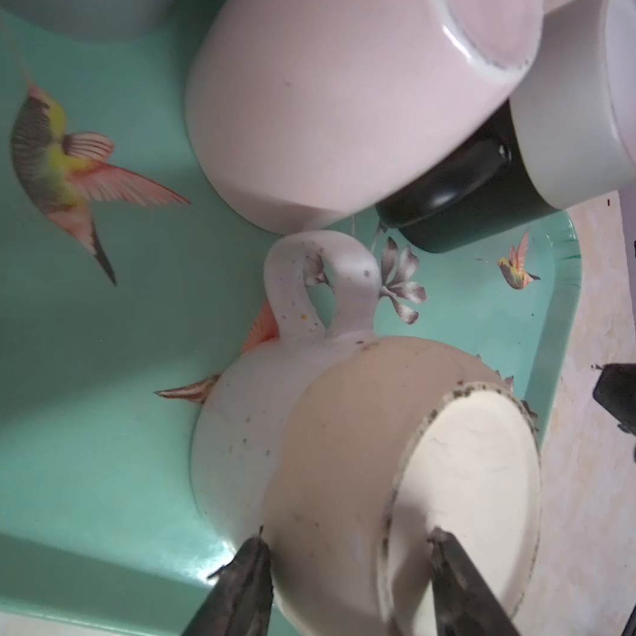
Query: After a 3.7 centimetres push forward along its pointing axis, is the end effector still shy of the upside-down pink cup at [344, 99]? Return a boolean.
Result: True
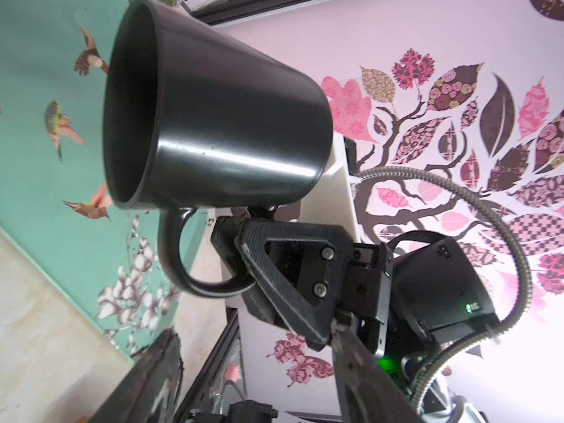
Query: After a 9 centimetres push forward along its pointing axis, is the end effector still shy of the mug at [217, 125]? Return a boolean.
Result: False
